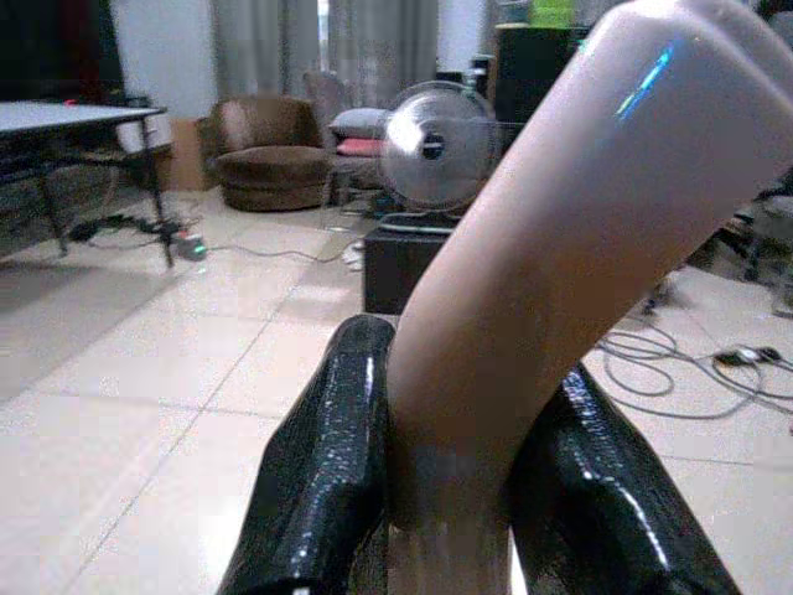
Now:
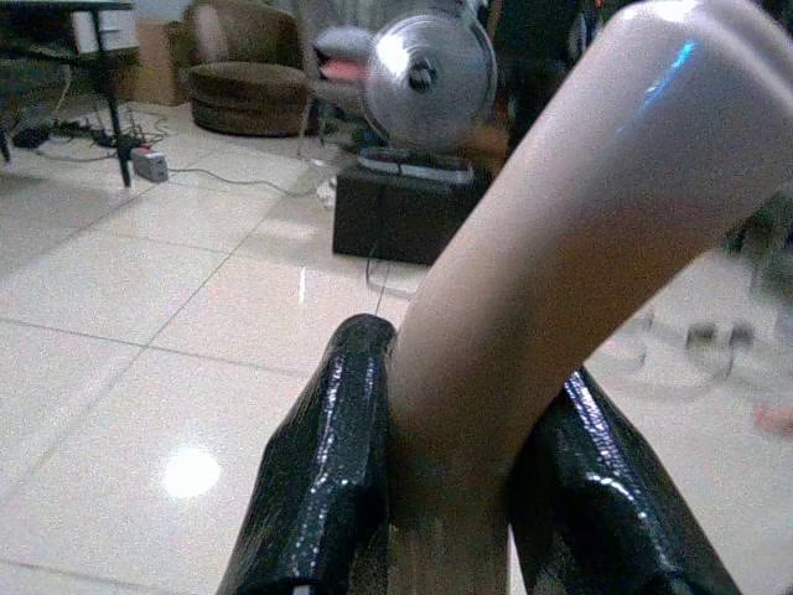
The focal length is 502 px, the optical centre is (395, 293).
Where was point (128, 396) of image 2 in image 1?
[189, 455]
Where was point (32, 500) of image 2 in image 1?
[113, 554]
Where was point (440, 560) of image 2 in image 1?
on the gripper
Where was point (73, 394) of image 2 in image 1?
[140, 457]
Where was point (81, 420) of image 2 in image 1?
[149, 480]
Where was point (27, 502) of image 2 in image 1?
[109, 556]
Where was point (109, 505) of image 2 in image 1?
[181, 555]
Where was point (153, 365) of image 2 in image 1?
[208, 425]
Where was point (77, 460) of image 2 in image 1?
[149, 516]
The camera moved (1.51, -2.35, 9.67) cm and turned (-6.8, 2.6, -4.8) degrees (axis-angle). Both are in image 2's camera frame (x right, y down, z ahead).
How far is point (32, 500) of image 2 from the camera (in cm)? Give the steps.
Match in image 1: (113, 554)
Lens distortion: small
Corrected for the turn = (113, 554) rotated by (6.8, -2.6, 4.8) degrees = (79, 464)
Shift in x = 79 − 32 = 47 px
Pixels from centre = 79 − 395 = -316 px
Depth = (focal length × move right − pixels from centre × move ahead) / shift = (502 × 1.51 − (-316) × 9.67) / 47 = (758.02 − (-3055.72)) / 47 = 3813.74 / 47 = 81.1 cm
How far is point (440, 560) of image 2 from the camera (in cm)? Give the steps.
Match in image 1: it moves with the camera, so can't triangulate
Estimated depth ≈ 7.5 cm
